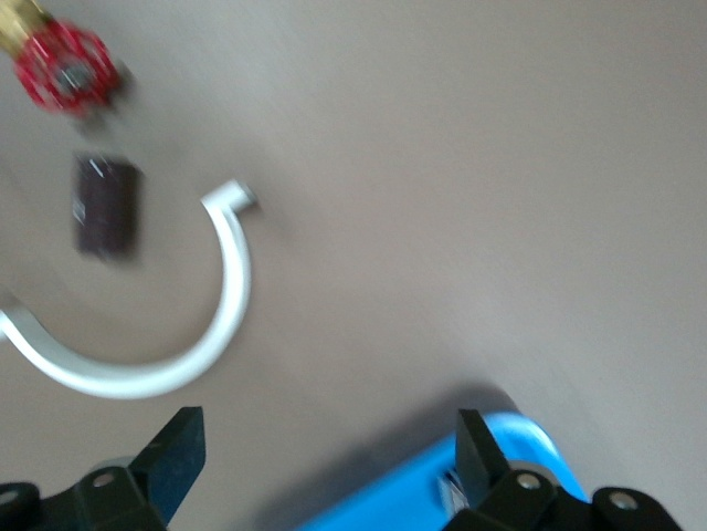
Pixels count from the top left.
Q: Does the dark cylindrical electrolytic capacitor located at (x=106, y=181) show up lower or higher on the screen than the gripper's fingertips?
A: higher
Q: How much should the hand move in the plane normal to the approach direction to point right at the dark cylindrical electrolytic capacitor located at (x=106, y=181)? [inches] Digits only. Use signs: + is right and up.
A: -5.7, 4.2
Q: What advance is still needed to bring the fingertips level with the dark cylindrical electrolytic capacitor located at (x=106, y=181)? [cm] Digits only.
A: 10.8
